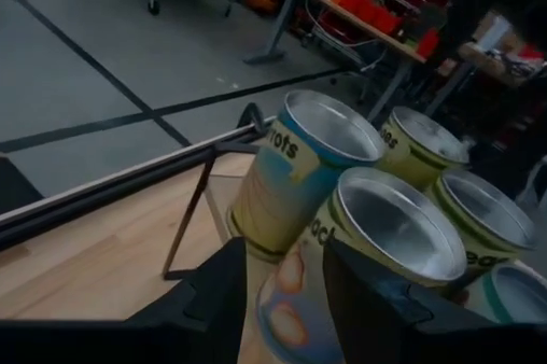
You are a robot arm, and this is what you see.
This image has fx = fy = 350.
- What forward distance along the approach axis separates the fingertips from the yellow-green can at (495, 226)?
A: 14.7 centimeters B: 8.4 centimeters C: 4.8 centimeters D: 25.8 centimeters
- B
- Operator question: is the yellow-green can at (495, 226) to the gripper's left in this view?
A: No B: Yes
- A
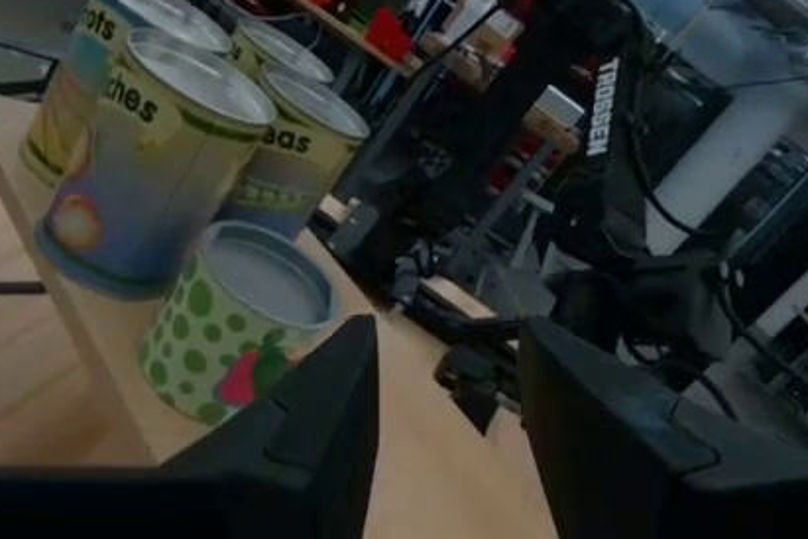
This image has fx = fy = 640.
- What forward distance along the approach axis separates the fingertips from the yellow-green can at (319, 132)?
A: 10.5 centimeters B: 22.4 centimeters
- B
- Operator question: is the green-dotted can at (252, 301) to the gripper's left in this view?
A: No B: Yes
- B
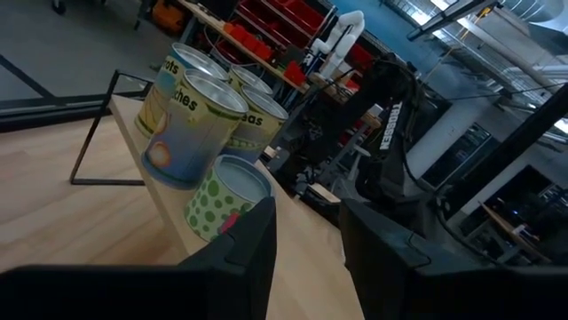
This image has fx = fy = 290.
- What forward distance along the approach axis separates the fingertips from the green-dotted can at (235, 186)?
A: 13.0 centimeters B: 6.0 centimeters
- A
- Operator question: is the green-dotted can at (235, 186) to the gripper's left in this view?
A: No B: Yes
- B
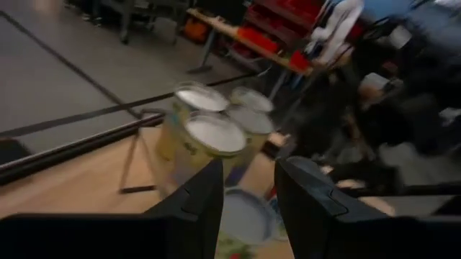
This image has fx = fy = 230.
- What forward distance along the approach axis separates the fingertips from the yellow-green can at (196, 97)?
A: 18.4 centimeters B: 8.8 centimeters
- A
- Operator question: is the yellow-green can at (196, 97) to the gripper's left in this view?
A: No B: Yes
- B
